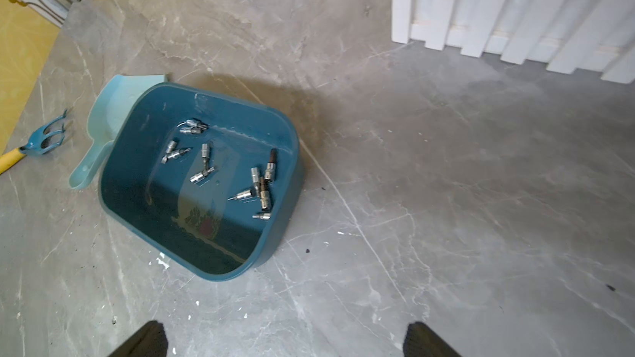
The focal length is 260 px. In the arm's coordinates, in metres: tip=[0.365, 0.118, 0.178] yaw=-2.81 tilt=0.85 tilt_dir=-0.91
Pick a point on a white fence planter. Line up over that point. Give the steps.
White fence planter: at (550, 12)
Where the gripper would land: (343, 303)
Gap right in the image: about 0.180 m
Gap up in the image: about 0.206 m
Image right, in the arm's axes = (cos(yaw), sin(yaw)) = (cos(-2.81), sin(-2.81)) = (-0.946, -0.326)
Image up, in the arm's axes = (-sin(yaw), cos(yaw)) = (0.326, -0.946)
Move = gap right * image right + gap up * image up = 0.180 * (-0.946, -0.326) + 0.206 * (0.326, -0.946) = (-0.103, -0.254) m
Target = tip + move = (0.365, 0.118) + (-0.103, -0.254) = (0.262, -0.136) m
Length of the move = sqrt((-0.103)^2 + (-0.254)^2) = 0.274 m
Lined up before moving (within 0.02 m)? 0.274 >= 0.02, so no
